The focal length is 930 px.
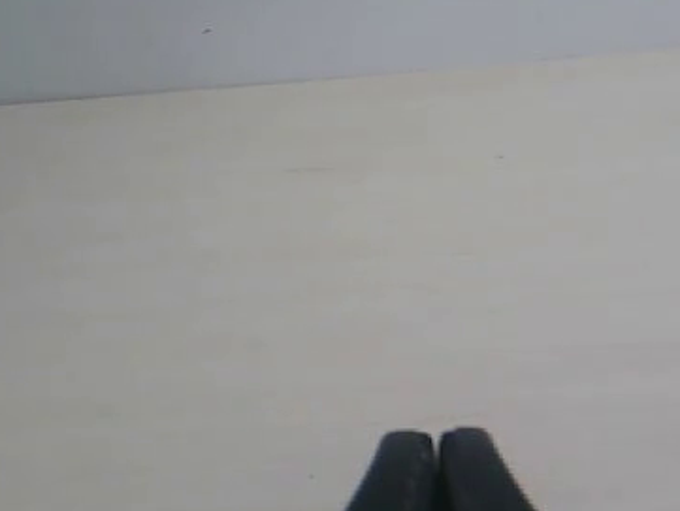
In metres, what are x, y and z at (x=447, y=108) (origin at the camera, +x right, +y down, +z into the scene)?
(0.072, -0.099, 0.617)

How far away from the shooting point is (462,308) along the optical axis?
435 mm

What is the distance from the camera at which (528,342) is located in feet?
1.34

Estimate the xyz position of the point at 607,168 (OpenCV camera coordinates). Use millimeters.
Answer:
(155, -50, 527)

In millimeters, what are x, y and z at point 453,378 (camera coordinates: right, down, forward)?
(49, 53, 397)

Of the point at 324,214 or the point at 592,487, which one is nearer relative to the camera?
the point at 592,487

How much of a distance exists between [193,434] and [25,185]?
0.880ft

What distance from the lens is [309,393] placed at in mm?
402

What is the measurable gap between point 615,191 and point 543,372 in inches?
6.17

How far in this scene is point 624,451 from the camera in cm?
35.0

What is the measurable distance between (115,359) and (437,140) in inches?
9.71

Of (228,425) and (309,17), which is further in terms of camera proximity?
(309,17)

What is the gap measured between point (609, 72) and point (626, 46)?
3.4 centimetres

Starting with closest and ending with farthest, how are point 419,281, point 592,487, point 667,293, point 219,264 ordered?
point 592,487
point 667,293
point 419,281
point 219,264

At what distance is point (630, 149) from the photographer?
21.28 inches

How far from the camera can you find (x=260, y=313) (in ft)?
1.49

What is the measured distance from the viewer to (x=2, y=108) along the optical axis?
2.281 ft

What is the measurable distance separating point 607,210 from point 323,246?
0.15 metres

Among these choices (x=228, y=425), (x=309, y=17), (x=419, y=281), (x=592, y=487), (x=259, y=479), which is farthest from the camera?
(x=309, y=17)

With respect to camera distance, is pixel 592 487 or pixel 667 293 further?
pixel 667 293

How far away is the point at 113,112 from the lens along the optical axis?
672mm

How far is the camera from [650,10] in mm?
638
